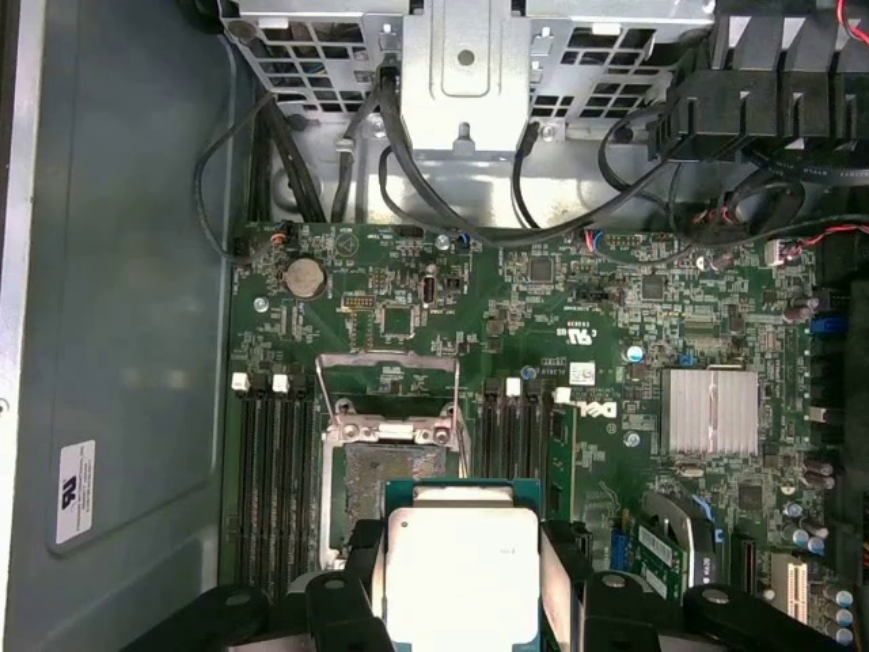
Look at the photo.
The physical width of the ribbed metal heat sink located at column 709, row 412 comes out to 4.7 cm.
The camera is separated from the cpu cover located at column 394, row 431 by 27.2 cm.
